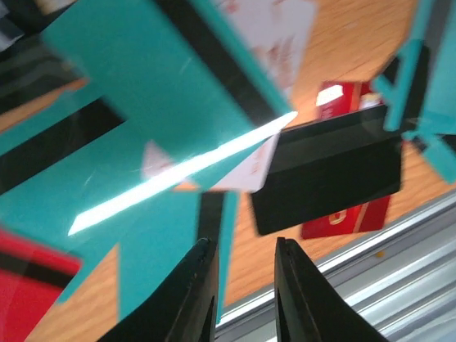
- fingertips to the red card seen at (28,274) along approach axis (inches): 0.9
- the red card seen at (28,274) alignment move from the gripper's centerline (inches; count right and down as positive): -3.6, 1.4
